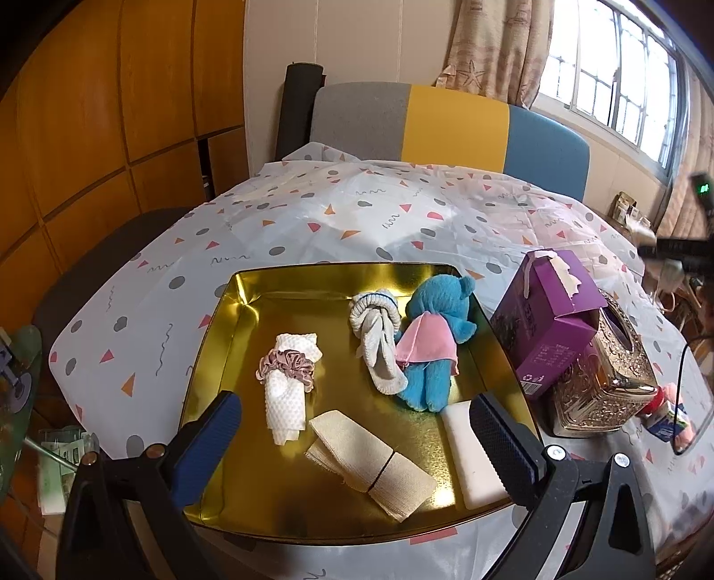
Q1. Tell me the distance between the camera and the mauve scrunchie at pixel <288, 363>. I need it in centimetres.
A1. 23

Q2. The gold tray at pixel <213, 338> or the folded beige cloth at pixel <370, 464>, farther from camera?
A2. gold tray

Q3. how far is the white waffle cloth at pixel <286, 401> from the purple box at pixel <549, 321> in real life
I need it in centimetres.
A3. 23

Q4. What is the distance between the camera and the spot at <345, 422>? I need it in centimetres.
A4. 20

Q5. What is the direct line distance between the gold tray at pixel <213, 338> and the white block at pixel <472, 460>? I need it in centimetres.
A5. 26

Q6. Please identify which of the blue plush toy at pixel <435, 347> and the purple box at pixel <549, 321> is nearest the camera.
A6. purple box

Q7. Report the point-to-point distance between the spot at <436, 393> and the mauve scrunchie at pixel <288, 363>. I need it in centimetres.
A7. 13

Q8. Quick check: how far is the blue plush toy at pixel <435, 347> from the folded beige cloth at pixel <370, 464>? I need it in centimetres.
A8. 12

